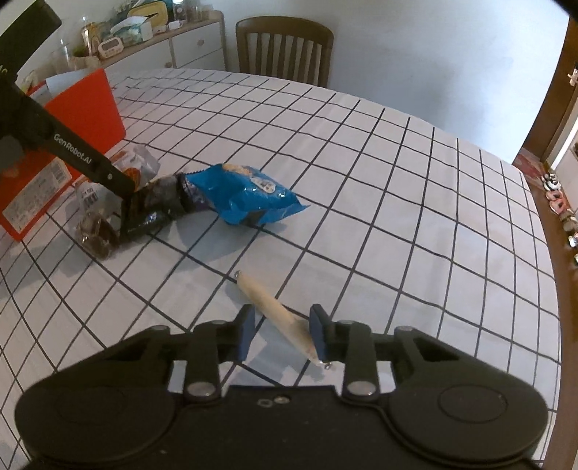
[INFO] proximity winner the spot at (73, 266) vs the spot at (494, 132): spot at (73, 266)
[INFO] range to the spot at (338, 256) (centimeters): 19.6
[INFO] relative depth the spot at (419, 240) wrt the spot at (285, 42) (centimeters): -63.7
